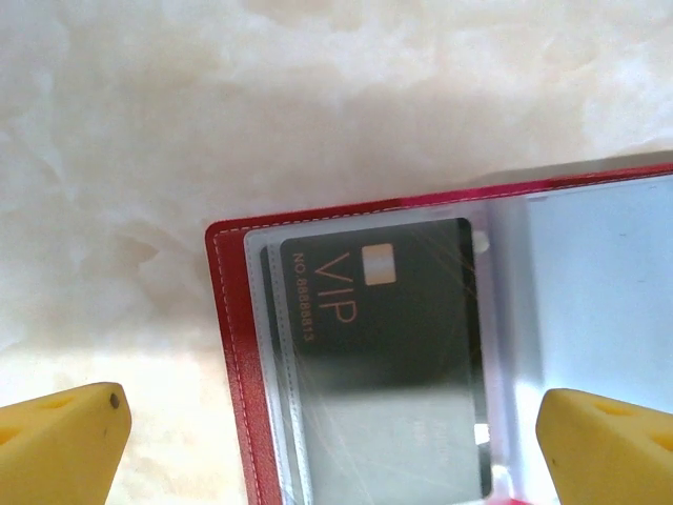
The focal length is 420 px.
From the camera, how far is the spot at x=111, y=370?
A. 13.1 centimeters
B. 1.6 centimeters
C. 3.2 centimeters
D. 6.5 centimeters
A. 13.1 centimeters
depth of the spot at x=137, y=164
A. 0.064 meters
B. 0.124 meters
B. 0.124 meters
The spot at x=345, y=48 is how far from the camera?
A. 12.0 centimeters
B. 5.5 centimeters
A. 12.0 centimeters
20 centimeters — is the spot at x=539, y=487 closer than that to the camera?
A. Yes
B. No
A. Yes
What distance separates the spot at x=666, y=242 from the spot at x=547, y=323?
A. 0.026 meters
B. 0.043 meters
B. 0.043 meters
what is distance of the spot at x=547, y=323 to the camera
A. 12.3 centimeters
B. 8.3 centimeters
A. 12.3 centimeters
